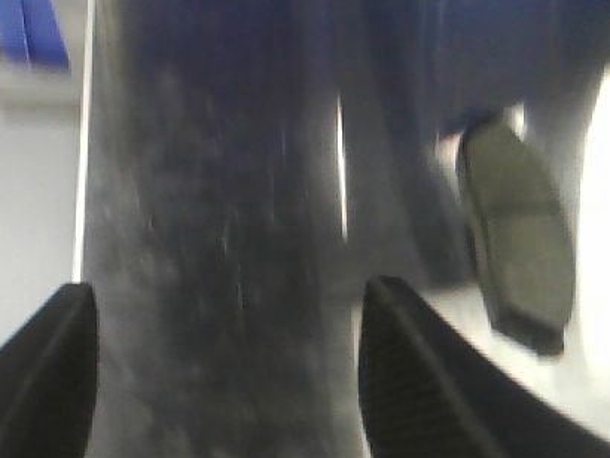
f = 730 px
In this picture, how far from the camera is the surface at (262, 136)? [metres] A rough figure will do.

Around 0.35 m

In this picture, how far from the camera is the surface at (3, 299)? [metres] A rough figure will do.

Around 1.06 m

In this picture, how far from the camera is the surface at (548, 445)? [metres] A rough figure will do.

Around 0.08 m

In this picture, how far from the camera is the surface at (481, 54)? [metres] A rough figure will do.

Around 0.39 m

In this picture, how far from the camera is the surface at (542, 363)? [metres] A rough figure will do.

Around 0.33 m

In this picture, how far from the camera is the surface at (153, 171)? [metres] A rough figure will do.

Around 0.34 m

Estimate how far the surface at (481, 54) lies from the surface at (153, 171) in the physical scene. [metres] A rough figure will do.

Around 0.18 m

